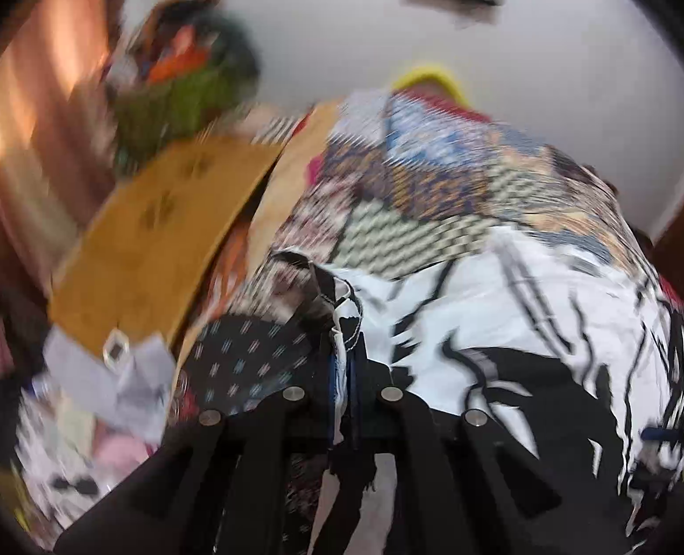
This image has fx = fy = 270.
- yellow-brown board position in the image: <156, 249>
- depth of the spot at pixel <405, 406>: 2.6 inches
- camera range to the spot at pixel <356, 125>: 17.4 inches
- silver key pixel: silver key not visible
